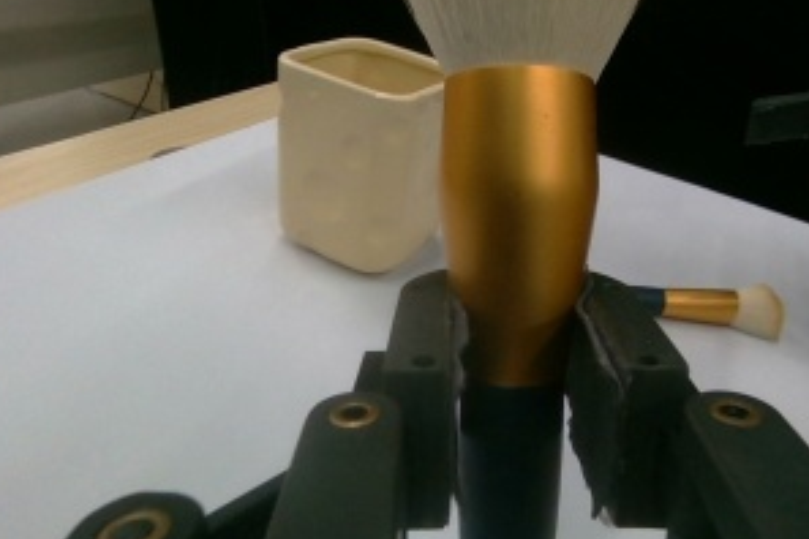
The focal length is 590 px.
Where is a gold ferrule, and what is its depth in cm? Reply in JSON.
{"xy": [521, 156], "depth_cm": 7.6}
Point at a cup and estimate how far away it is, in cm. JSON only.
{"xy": [360, 112], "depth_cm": 28.3}
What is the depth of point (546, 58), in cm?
7.8
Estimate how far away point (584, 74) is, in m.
0.079
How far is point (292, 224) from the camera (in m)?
0.339
